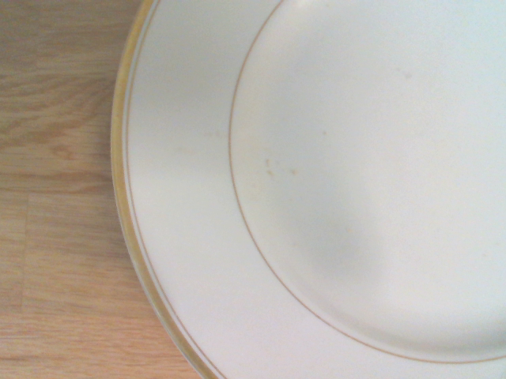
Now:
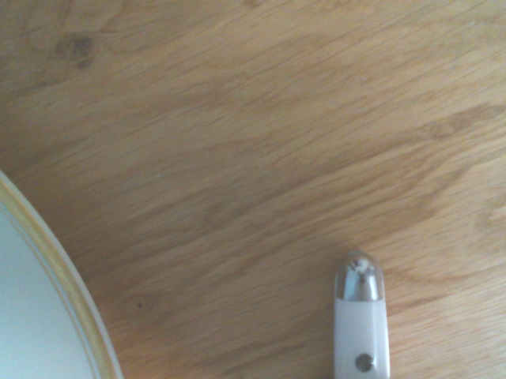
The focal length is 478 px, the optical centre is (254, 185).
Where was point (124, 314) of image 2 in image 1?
out of view
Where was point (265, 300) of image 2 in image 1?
out of view
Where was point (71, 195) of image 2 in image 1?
out of view
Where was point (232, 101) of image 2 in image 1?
out of view
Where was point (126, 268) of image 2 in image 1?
out of view
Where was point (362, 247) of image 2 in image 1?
out of view
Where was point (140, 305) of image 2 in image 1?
out of view
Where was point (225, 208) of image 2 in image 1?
out of view
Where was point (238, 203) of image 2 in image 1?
out of view
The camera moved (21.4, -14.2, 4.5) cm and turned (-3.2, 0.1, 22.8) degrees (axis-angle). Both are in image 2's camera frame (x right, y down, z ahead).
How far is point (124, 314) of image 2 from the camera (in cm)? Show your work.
Same point in image 1: out of view, so can't triangulate
Estimated depth ≈ 14.2 cm
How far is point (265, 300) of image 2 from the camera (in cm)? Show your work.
Same point in image 1: out of view, so can't triangulate
Estimated depth ≈ 14.1 cm
